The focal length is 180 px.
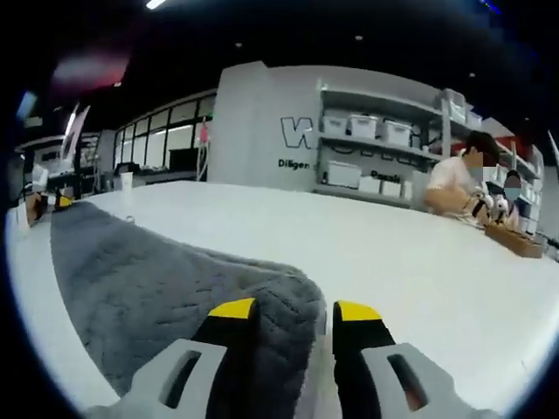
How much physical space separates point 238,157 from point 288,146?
772mm

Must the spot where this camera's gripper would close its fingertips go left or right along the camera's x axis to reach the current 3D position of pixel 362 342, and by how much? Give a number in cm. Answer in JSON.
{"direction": "right", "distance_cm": 2.1}

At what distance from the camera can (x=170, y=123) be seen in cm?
350.6

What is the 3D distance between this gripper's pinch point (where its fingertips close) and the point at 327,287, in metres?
0.056

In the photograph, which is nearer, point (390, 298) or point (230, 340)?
point (230, 340)

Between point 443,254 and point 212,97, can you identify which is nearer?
point 443,254

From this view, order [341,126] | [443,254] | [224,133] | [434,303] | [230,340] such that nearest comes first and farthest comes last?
[230,340], [434,303], [443,254], [341,126], [224,133]

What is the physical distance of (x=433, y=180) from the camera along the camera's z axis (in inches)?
30.09

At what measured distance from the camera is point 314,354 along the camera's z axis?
0.096 meters

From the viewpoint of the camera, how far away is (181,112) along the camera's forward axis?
3368 mm

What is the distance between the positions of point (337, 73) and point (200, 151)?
7.906 feet

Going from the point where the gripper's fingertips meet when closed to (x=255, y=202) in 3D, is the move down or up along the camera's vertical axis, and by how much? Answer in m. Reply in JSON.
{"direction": "up", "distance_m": 0.103}

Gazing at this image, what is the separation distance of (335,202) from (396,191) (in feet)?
5.519

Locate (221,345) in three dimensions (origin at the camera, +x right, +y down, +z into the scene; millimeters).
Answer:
(-31, 56, 63)

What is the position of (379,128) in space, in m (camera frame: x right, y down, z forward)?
(1.002, -1.005, 1.743)

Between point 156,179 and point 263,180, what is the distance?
1571 mm

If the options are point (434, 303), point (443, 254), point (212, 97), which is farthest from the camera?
point (212, 97)

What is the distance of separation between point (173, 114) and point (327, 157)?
158.54 inches

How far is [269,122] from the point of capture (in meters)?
2.469

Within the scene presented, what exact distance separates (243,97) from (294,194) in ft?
8.177

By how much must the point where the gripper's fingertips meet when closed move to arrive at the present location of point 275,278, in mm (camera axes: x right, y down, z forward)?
(-24, -4, 23)

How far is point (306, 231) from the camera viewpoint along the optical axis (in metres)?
0.335

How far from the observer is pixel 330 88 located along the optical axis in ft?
5.305

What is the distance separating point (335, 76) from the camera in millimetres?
2085

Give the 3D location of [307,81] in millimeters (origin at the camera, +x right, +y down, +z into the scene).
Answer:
(242, -2025, 2199)

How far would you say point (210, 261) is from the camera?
0.549 feet

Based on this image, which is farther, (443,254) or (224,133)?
(224,133)
